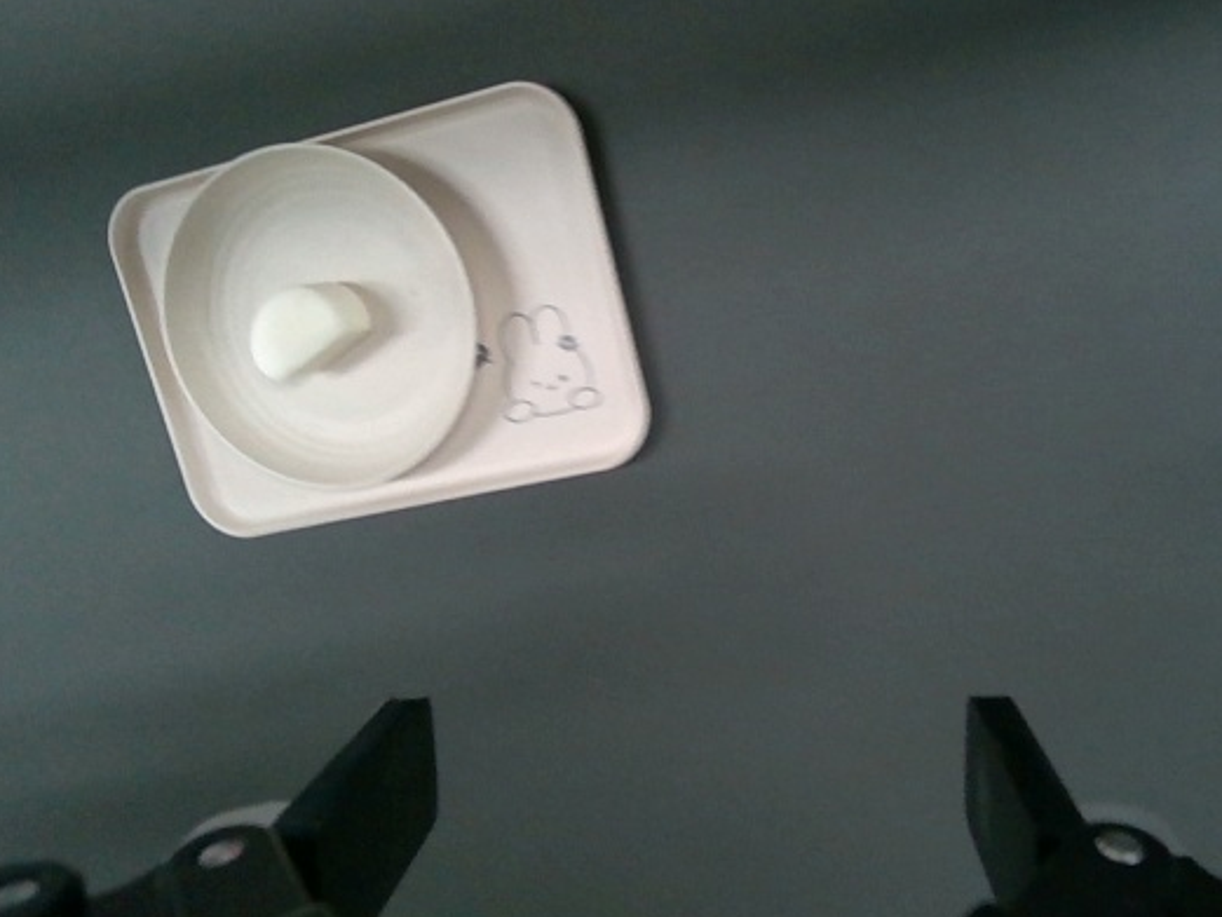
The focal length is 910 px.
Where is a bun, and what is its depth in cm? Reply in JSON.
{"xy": [310, 334], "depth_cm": 49.2}
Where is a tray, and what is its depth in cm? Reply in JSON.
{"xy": [561, 221], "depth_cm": 50.2}
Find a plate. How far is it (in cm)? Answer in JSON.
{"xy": [397, 418], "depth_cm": 53.9}
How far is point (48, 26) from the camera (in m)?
0.530
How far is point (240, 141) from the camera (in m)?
0.526
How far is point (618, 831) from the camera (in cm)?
57.4
